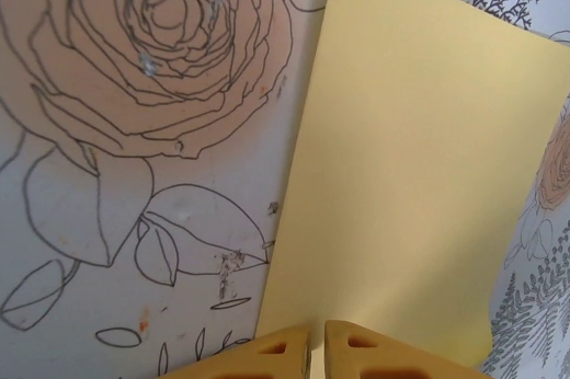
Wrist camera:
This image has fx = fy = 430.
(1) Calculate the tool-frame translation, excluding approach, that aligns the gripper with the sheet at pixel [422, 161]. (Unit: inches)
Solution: Shift 0.9in to the right and 1.4in up.
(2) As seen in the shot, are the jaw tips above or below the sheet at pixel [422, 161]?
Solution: The jaw tips appear below the sheet at pixel [422, 161] in the shot.
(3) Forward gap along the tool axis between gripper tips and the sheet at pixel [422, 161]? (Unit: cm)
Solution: 2.0cm in the pointing direction.
